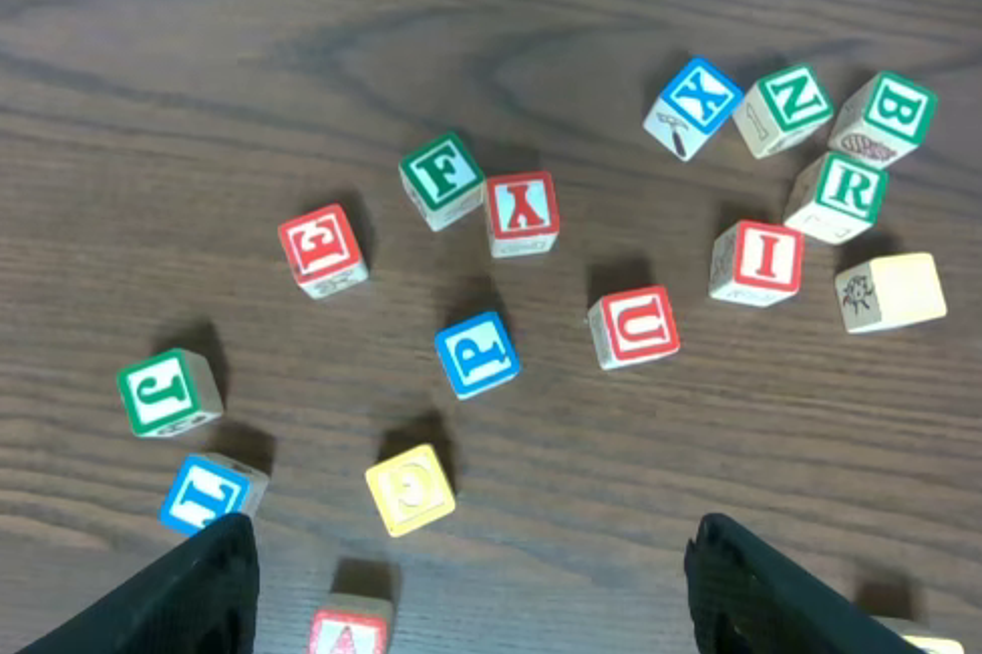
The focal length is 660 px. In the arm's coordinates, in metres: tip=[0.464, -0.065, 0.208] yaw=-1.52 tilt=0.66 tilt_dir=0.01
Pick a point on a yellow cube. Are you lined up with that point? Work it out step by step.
Yellow cube: at (407, 479)
Spot straight below the gripper: (448, 490)
Offset right in the image: about -0.017 m
Offset up in the image: about 0.004 m
Image right, in the arm's axes = (cos(yaw), sin(yaw)) = (cos(-1.52), sin(-1.52)) = (0.051, -0.999)
Image up, in the arm's axes = (-sin(yaw), cos(yaw)) = (0.999, 0.051)
Move = offset right * image right + offset up * image up = -0.017 * (0.051, -0.999) + 0.004 * (0.999, 0.051) = (0.003, 0.017) m
New position = tip + move = (0.464, -0.065) + (0.003, 0.017) = (0.467, -0.048) m
Length of the move = sqrt(0.003^2 + 0.017^2) = 0.017 m
Lined up (within 0.02 m)? 0.017 < 0.02, so yes
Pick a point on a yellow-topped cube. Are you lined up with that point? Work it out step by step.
Yellow-topped cube: at (890, 288)
Spot straight below the gripper: (448, 490)
Offset right in the image: about 0.198 m
Offset up in the image: about 0.089 m
Image right, in the arm's axes = (cos(yaw), sin(yaw)) = (cos(-1.52), sin(-1.52)) = (0.051, -0.999)
Image up, in the arm's axes = (-sin(yaw), cos(yaw)) = (0.999, 0.051)
Move = offset right * image right + offset up * image up = 0.198 * (0.051, -0.999) + 0.089 * (0.999, 0.051) = (0.099, -0.193) m
New position = tip + move = (0.464, -0.065) + (0.099, -0.193) = (0.563, -0.258) m
Length of the move = sqrt(0.099^2 + (-0.193)^2) = 0.217 m
Lined up (within 0.02 m)? 0.217 >= 0.02, so no
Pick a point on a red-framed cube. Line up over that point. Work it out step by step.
Red-framed cube: at (316, 238)
Spot straight below the gripper: (448, 490)
Offset right in the image: about -0.060 m
Offset up in the image: about 0.109 m
Image right, in the arm's axes = (cos(yaw), sin(yaw)) = (cos(-1.52), sin(-1.52)) = (0.051, -0.999)
Image up, in the arm's axes = (-sin(yaw), cos(yaw)) = (0.999, 0.051)
Move = offset right * image right + offset up * image up = -0.060 * (0.051, -0.999) + 0.109 * (0.999, 0.051) = (0.106, 0.065) m
New position = tip + move = (0.464, -0.065) + (0.106, 0.065) = (0.570, 0.000) m
Length of the move = sqrt(0.106^2 + 0.065^2) = 0.124 m
Lined up before moving (within 0.02 m)? 0.124 >= 0.02, so no
